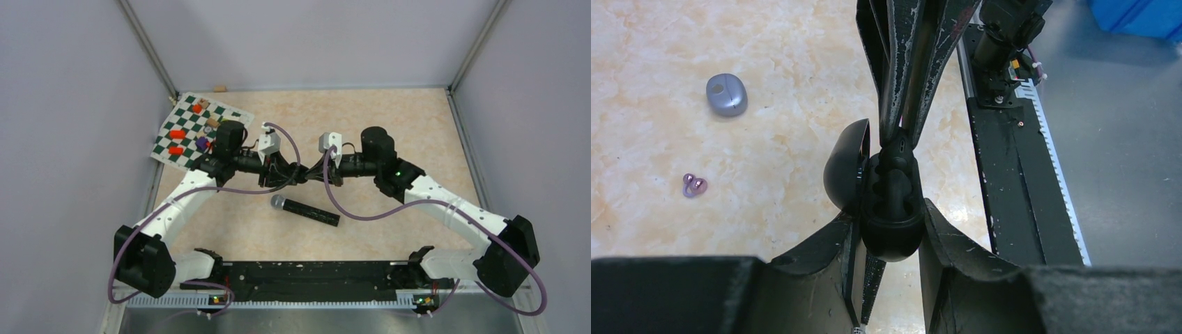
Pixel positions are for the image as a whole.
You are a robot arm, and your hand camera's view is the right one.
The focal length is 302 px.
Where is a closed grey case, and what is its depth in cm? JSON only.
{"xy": [726, 94], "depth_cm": 39.2}
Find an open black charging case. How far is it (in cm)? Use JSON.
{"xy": [891, 237], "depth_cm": 10.3}
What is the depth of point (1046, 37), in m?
0.601
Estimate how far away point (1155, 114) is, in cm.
54.5
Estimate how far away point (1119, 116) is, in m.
0.528
